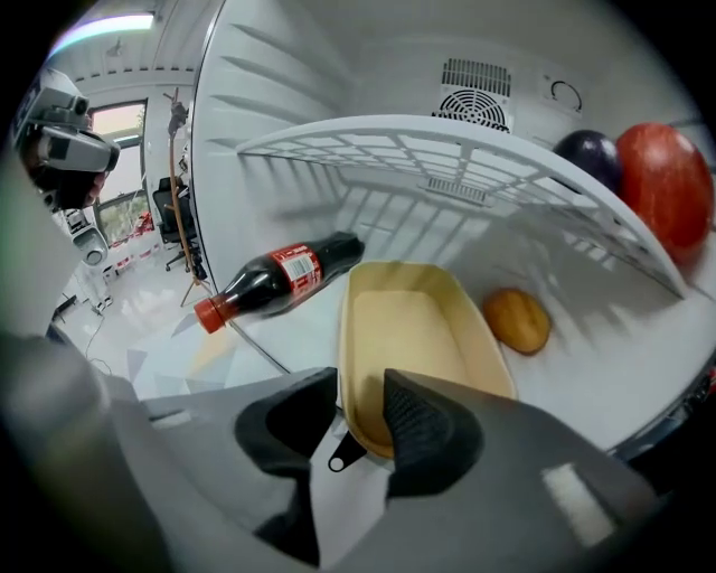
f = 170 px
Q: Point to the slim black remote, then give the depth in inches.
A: I can't see the slim black remote here.
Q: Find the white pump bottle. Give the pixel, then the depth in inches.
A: There isn't a white pump bottle in this view.
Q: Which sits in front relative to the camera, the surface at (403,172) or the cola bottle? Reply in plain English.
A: The cola bottle is the nearer one.
